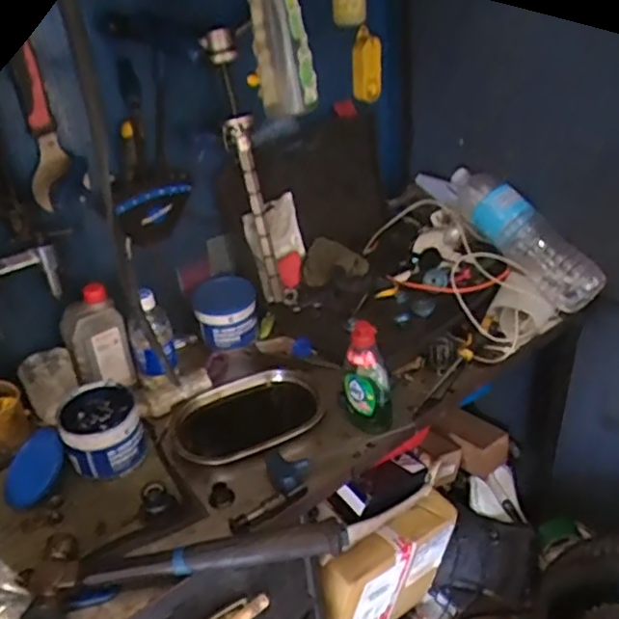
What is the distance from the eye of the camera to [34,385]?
0.93 m

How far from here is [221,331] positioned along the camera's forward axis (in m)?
1.04

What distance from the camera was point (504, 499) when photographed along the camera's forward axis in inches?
54.83

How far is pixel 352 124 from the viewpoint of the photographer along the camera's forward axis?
116.4 cm

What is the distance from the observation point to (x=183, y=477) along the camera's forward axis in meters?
0.85

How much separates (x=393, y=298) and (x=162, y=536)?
1.671ft

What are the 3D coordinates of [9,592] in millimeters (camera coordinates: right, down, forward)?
(-319, 300, 685)

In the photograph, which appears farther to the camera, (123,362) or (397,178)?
(397,178)

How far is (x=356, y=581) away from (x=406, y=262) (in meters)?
0.56

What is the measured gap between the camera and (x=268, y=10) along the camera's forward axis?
0.71 m

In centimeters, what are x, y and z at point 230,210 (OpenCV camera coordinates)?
(-12.5, -15.7, 102.4)

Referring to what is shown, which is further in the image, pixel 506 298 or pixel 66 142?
pixel 506 298

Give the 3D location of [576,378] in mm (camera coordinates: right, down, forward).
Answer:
(510, 132, 1235)

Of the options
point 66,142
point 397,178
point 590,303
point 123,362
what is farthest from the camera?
point 397,178

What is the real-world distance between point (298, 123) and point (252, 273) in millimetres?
271

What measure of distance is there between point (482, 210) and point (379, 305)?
0.27 metres

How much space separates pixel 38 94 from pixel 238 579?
65.9 centimetres

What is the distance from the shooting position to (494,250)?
1.10m

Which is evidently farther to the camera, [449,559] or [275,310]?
[449,559]

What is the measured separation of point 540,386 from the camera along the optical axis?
1.27 m

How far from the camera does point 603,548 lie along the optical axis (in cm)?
109.5

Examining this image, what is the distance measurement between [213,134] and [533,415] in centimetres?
86.3

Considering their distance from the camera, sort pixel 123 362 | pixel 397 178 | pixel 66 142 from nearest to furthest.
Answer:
pixel 66 142 < pixel 123 362 < pixel 397 178
